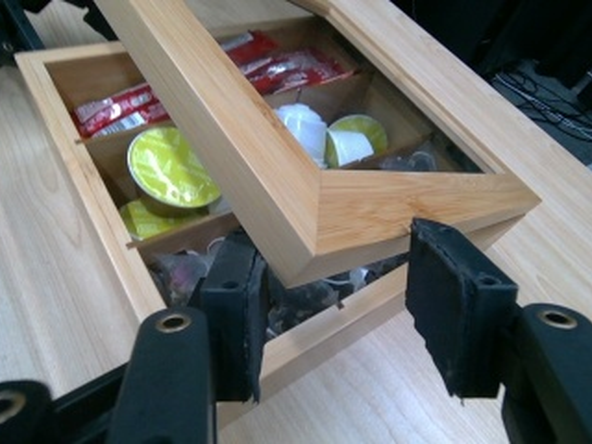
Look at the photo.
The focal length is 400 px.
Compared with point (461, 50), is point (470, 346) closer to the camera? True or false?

true

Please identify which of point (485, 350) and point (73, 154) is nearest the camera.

point (485, 350)

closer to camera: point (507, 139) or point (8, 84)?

point (8, 84)

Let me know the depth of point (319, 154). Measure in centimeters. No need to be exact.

26

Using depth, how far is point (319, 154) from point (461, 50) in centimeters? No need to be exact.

157

